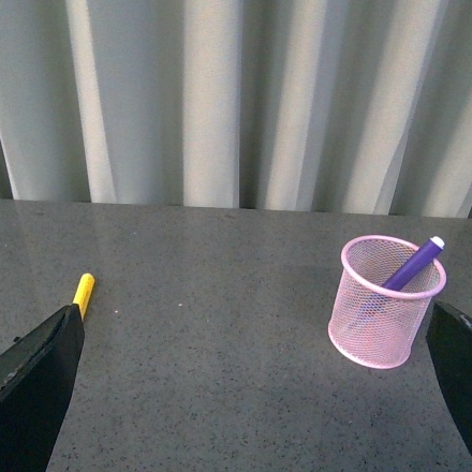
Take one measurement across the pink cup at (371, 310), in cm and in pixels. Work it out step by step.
Physical span ≈ 12.5 cm
Edge pixels: (348, 357), (406, 242)
Span in the image = √((406 - 348)² + (357 - 242)²) = 129 px
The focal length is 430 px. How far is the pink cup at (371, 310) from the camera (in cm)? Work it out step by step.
Distance = focal length · physical span / span in the image = 430 · 12.5 / 129 = 41.7 cm
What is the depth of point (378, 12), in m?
0.543
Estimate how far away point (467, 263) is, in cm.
56.9
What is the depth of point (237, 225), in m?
0.634
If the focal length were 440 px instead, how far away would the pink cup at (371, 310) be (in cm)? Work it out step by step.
Distance = focal length · physical span / span in the image = 440 · 12.5 / 129 = 42.6 cm
